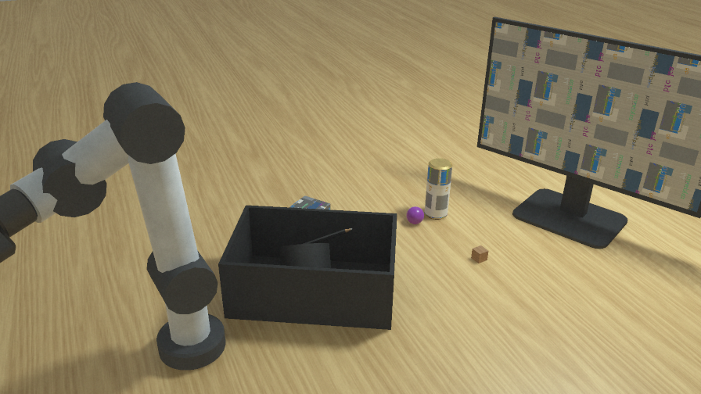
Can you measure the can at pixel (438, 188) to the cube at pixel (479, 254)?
0.19 meters.
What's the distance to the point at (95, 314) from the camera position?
1.13 meters.
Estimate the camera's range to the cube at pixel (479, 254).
1.27 meters.
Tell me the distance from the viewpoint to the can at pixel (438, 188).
1.38 meters.
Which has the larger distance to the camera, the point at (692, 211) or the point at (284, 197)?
The point at (284, 197).
